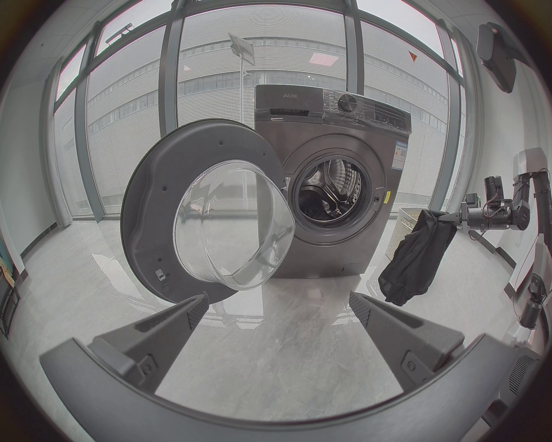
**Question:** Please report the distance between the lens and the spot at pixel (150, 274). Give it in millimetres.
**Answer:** 203 millimeters.

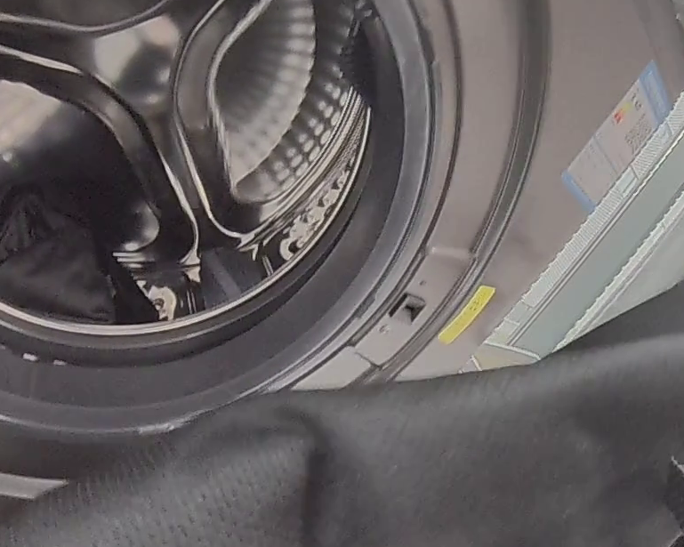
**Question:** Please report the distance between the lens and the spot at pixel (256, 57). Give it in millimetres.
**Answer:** 458 millimeters.

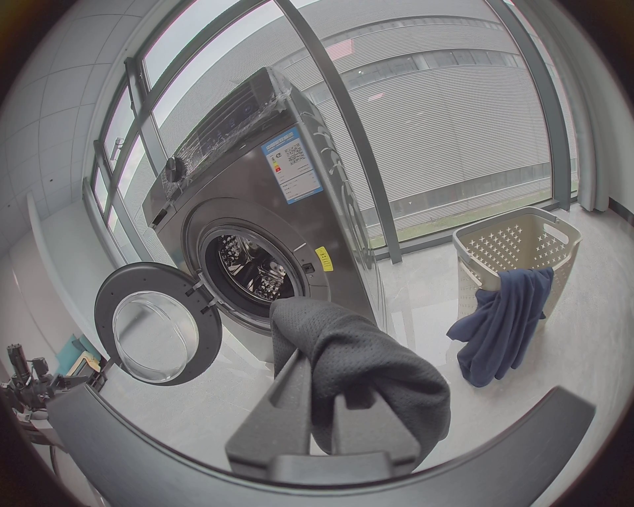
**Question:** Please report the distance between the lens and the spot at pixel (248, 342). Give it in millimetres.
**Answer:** 630 millimeters.

